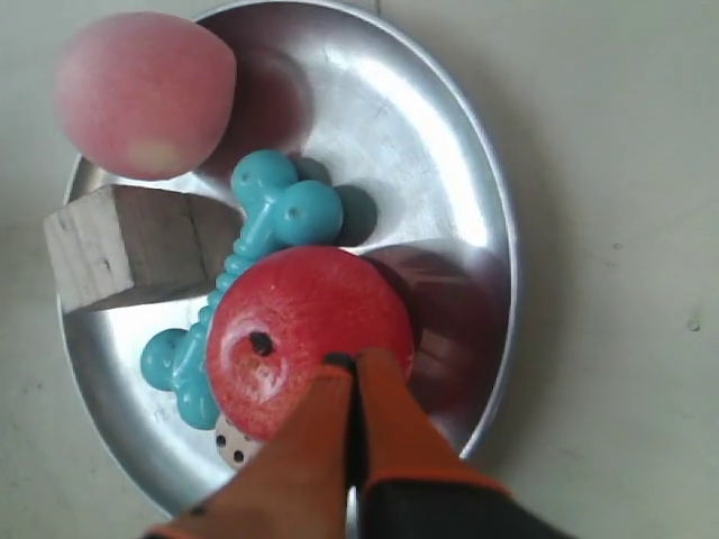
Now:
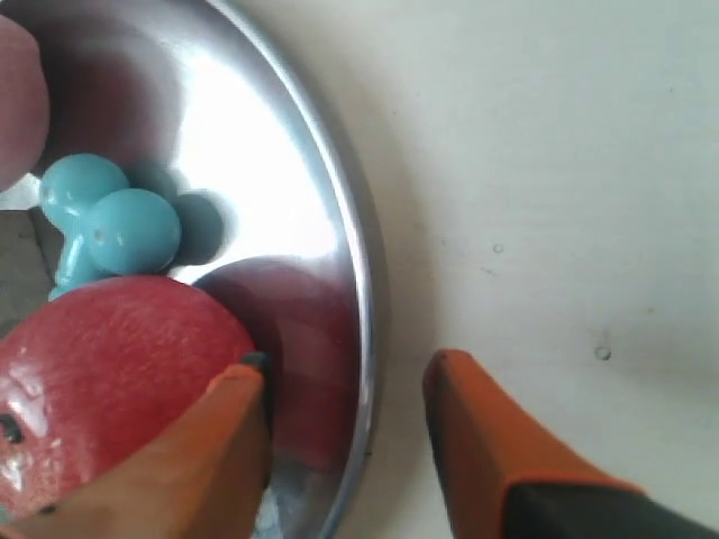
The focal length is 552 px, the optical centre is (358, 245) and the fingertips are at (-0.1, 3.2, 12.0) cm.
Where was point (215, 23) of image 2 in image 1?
[379, 44]
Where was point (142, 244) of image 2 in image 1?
[319, 223]
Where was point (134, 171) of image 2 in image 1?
[298, 166]
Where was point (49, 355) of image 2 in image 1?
[297, 292]
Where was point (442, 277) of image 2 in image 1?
[570, 269]
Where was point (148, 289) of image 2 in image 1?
[344, 254]
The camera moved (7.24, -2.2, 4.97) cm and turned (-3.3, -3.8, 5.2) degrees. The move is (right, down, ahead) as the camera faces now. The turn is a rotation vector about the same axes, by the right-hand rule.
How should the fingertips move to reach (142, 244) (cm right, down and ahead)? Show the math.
Match in image 1: (319, 223)
Lens distortion: small
Without the rotation = (319, 223) rotated by (3.3, 3.8, -5.2) degrees = (352, 193)
Shift in x = 352 − 142 = 210 px
Pixels from centre = 352 − 358 = -6 px
Depth = (focal length × move right − pixels from centre × move ahead) ÷ shift = (552 × 7.24 − (-6) × 4.97) ÷ 210 = (3996.48 − (-29.82)) ÷ 210 = 4026.3 ÷ 210 = 19.2 cm
Right of the camera = (x − centre x) × depth ÷ focal length = (142 − 358) × 19.2 ÷ 552 = -7.5 cm
Down from the camera = (y − centre y) × depth ÷ focal length = (244 − 245) × 19.2 ÷ 552 = 0.0 cm
Offset = (right, down, depth) − fingertips = (-7.5, 0.0, 19.2) − (-0.1, 3.2, 12.0) = (-7.4, -3.2, 7.2) cm
Between the fingers? no
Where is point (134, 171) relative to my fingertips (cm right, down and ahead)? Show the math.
Match in image 1: (298, 166)
Lens distortion: small
Without the rotation = (298, 166) rotated by (3.3, 3.8, -5.2) degrees = (326, 138)
Shift in x = 326 − 134 = 192 px
Pixels from centre = 326 − 358 = -32 px
Depth = (focal length × move right − pixels from centre × move ahead) ÷ shift = (552 × 7.24 − (-32) × 4.97) ÷ 192 = (3996.48 − (-159.04)) ÷ 192 = 4155.52 ÷ 192 = 21.6 cm
Right of the camera = (x − centre x) × depth ÷ focal length = (134 − 358) × 21.6 ÷ 552 = -8.8 cm
Down from the camera = (y − centre y) × depth ÷ focal length = (171 − 245) × 21.6 ÷ 552 = -2.9 cm
Offset = (right, down, depth) − fingertips = (-8.8, -2.9, 21.6) − (-0.1, 3.2, 12.0) = (-8.7, -6.1, 9.6) cm
Between the fingers? no
